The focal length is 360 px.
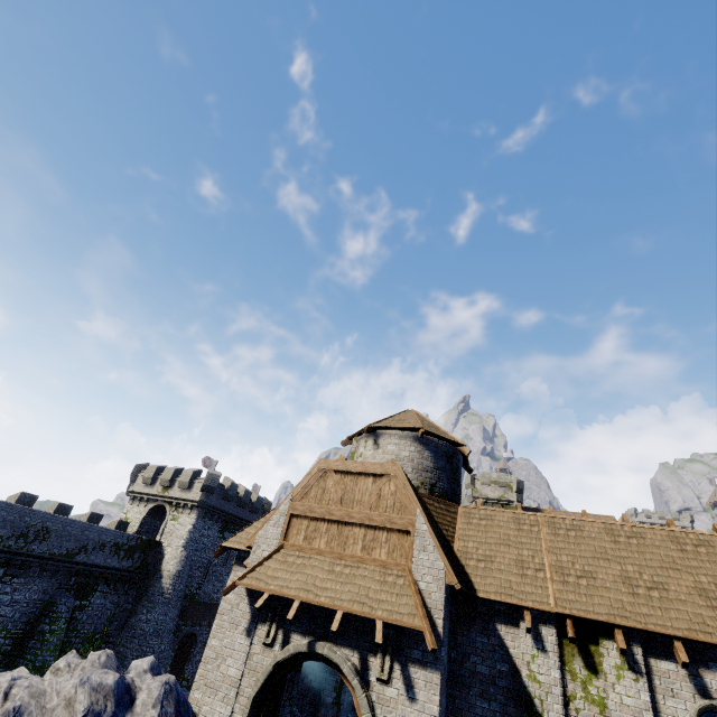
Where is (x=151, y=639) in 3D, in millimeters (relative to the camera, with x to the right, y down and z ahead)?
(-16513, 22420, 28641)

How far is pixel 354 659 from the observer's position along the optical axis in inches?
372

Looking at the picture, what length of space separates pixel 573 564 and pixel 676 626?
8.70ft

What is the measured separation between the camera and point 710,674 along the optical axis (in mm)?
9289

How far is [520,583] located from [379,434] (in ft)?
25.2

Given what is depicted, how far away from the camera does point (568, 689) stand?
32.6 ft

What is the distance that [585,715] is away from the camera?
377 inches

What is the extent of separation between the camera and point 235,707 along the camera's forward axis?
31.8 feet

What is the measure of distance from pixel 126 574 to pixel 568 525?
34.5 m

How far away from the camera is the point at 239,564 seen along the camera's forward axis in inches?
591

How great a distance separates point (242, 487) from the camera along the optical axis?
129 ft

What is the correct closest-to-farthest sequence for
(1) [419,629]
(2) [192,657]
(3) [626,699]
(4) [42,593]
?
(1) [419,629], (3) [626,699], (4) [42,593], (2) [192,657]

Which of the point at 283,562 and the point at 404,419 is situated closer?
the point at 283,562

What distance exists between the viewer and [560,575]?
11.5 m

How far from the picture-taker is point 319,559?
36.4ft

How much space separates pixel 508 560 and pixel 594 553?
2805 mm

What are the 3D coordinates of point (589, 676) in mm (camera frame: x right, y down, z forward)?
(6428, 8825, 9961)

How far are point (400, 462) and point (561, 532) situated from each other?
638 centimetres

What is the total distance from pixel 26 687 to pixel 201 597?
96.6 feet

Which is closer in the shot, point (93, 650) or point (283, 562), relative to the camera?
point (283, 562)

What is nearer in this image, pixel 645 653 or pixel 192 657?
pixel 645 653

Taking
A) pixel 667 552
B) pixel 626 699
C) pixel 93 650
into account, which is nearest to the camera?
pixel 626 699

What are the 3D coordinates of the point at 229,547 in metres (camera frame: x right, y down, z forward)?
(-5.41, 7.89, 14.99)
